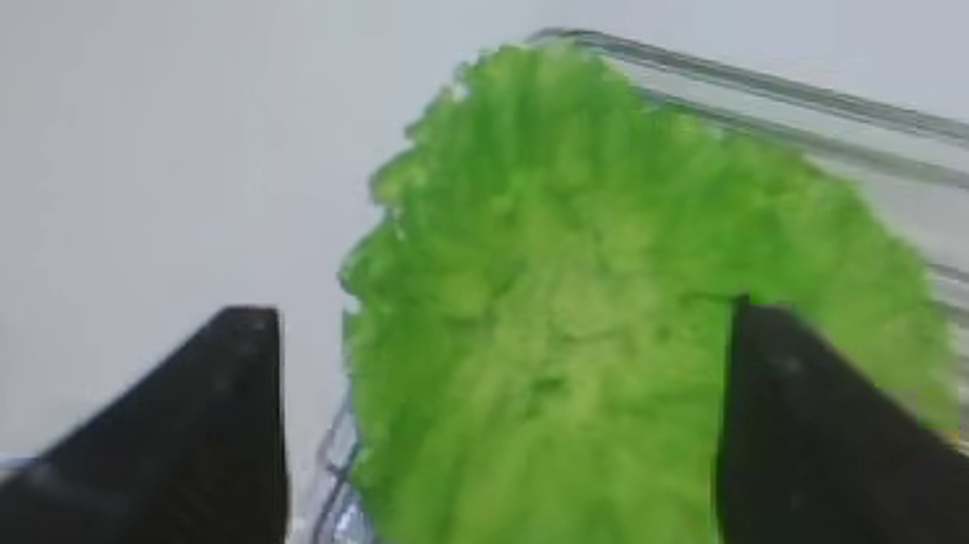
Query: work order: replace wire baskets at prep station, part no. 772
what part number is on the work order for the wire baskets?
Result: part no. 772
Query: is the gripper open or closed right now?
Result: the gripper is open, with a wide gap between its two fingers.
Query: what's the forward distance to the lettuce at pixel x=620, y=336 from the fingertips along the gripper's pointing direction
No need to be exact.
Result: 143 mm
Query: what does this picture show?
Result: a bright green, ruffled piece that looks like lettuce sits between two dark gripper fingers, with a wire basket or rack around it.
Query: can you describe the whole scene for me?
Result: a frilly green leafy thing, probably lettuce or a fake version of it, fills much of the view in front of a pair of black gripper fingers. it's at a thin metal wire basket or rack, and the surface behind is plain and pale. the image is a bit blurry.
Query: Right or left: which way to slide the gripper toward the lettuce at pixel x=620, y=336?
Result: right
